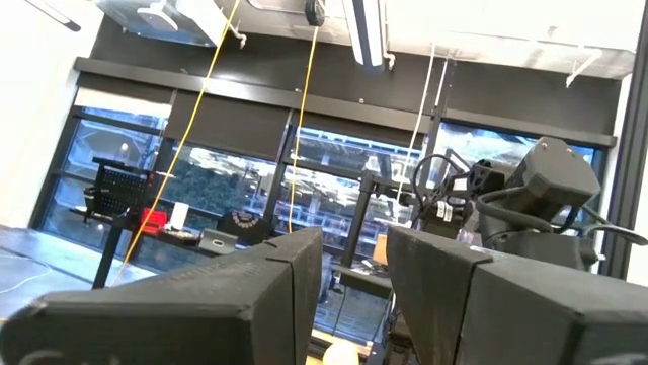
1. Work out how far the point at [104, 148] is from the camera's viewpoint. Give it in meters.
~3.61 meters
2. In this picture, how far from the camera is the point at [58, 235] in meters?
~3.56 meters
3. From the point at [408, 149], how far is the point at [154, 81] in meters?
~2.83 meters
4. depth from camera for the point at [408, 149]
Give it in meters.
~3.11 meters
5. Tell me how far into the scene the point at [180, 256] sits, measured from the camera. Give it in meters.
~3.35 meters
6. What is the distance between the camera and the point at [215, 155] in meters?
~3.45 meters
7. Looking at this photo, what's the depth of the point at [154, 81] in meters?
~3.57 meters
